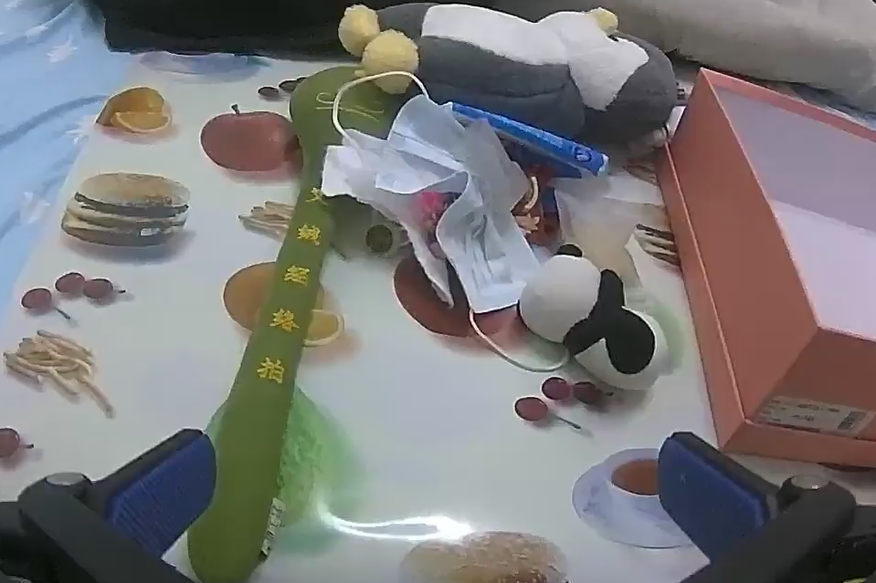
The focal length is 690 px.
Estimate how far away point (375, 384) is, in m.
0.408
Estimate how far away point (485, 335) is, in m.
0.455
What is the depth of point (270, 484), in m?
0.332
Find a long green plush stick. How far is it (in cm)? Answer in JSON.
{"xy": [223, 540], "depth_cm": 29.4}
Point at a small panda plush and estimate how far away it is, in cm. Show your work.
Pixel: (574, 305)
Edge pixels: (536, 274), (663, 369)
Span in the image = √((663 - 536)² + (369 - 274)²) = 159 px
Physical span ≈ 10.3 cm
Depth = focal length × physical span / span in the image = 690 × 10.3 / 159 = 44.7 cm
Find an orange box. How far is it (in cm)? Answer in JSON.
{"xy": [858, 362], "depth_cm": 35.3}
